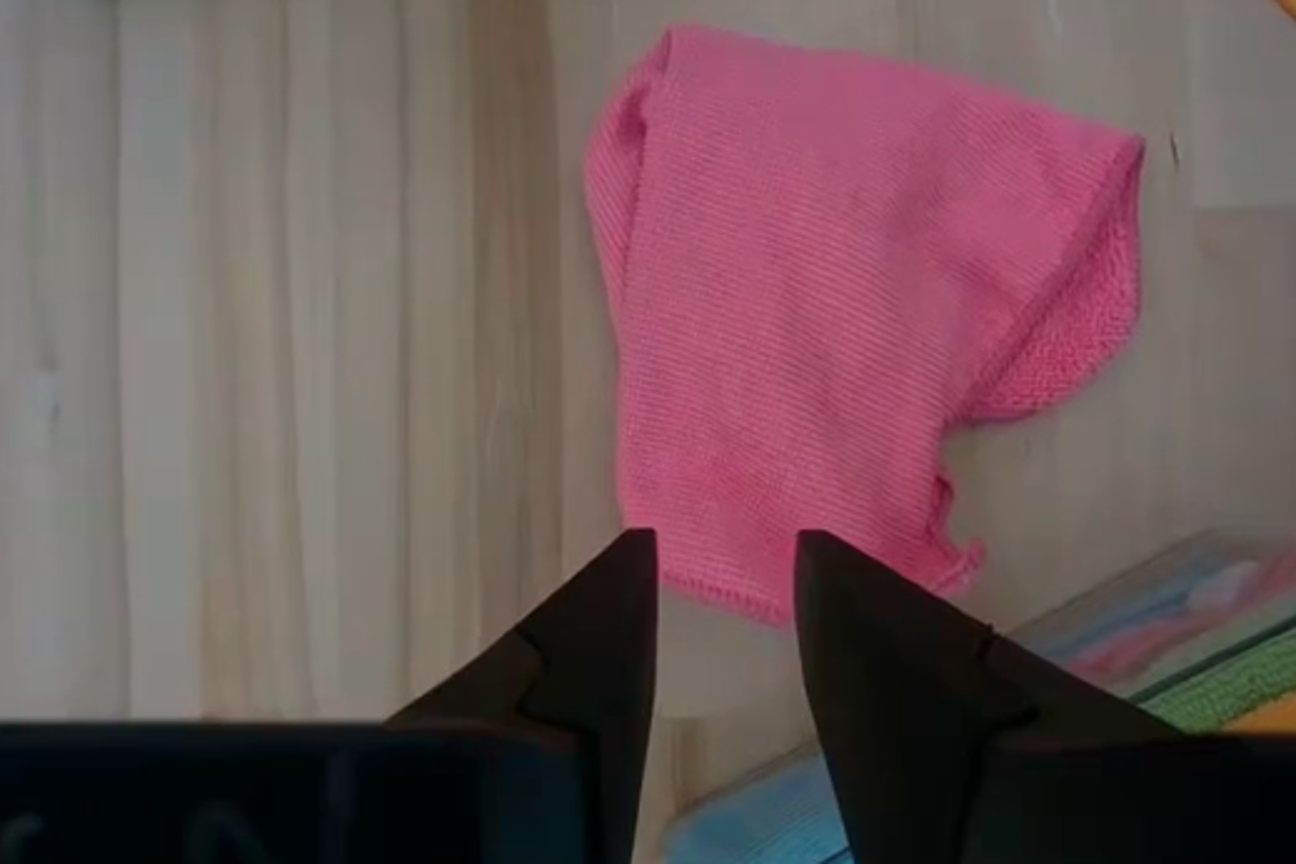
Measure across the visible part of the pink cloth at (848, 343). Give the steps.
Physical size ≈ 14.3 cm
Opposite edges: (611, 304), (1079, 382)
Size in pixels = √((1079 − 611)² + (382 − 304)²) = 474 px
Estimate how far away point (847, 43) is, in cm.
25.7
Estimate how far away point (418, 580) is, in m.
0.254
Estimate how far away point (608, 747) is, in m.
0.063
